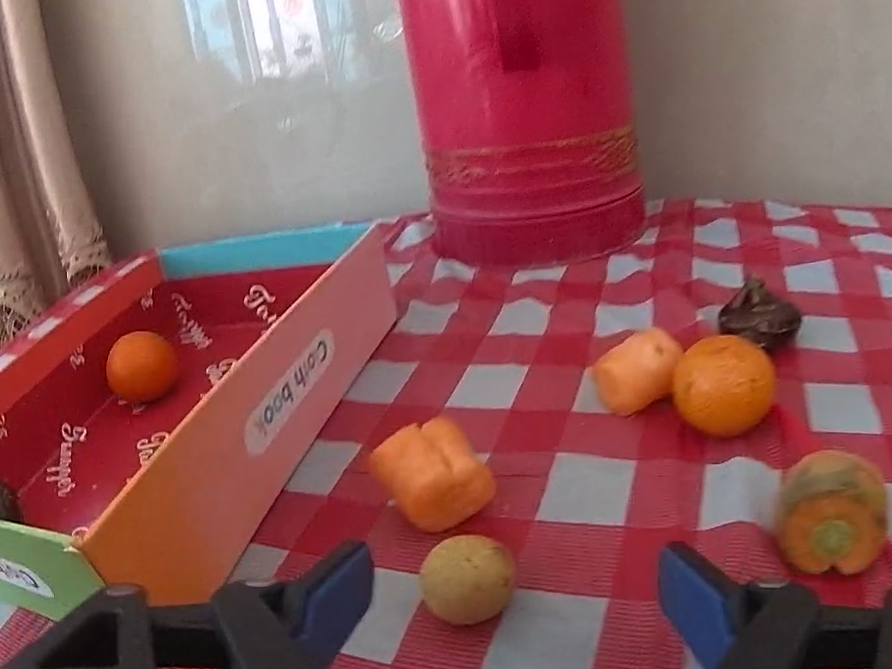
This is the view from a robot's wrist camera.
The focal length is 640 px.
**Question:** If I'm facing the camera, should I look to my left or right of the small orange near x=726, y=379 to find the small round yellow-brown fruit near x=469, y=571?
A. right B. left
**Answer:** A

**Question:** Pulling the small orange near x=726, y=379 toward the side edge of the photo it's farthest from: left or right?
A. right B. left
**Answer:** B

